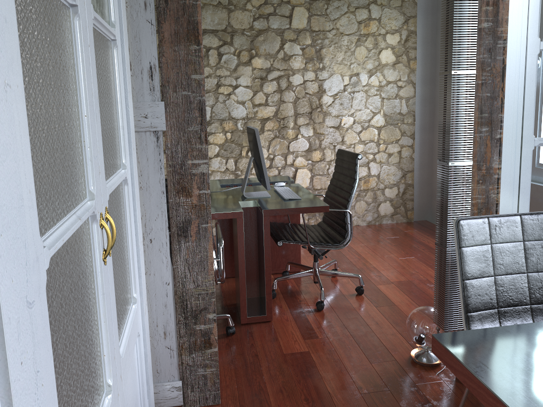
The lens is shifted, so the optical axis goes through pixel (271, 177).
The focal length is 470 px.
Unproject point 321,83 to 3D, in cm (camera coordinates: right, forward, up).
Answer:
(53, 496, 99)

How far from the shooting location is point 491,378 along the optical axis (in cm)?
121

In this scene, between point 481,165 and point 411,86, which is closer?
point 481,165

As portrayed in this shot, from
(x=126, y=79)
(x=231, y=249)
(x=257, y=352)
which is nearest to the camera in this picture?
(x=126, y=79)

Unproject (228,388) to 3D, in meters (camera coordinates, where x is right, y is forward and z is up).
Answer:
(-0.21, 2.30, -1.04)

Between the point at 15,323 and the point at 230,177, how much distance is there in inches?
174

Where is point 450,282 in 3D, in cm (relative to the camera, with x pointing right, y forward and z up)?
(83, 218, -49)

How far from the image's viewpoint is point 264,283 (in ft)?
9.80

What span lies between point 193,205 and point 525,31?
5.40 feet

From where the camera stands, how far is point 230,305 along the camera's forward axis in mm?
3258

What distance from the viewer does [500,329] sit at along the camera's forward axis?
4.79 ft

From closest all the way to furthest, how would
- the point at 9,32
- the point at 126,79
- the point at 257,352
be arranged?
1. the point at 9,32
2. the point at 126,79
3. the point at 257,352

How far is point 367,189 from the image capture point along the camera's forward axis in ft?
17.1

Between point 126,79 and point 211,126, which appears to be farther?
point 211,126

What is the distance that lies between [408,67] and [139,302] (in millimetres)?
4280

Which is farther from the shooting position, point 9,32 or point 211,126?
point 211,126

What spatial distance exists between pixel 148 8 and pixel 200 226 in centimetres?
92

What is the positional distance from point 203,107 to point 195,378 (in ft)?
4.02

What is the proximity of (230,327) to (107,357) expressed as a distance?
5.93 ft

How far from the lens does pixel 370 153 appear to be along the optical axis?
16.9 ft

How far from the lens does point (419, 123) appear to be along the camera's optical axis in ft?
17.1

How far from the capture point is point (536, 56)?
6.88ft

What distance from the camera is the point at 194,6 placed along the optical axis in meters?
1.90
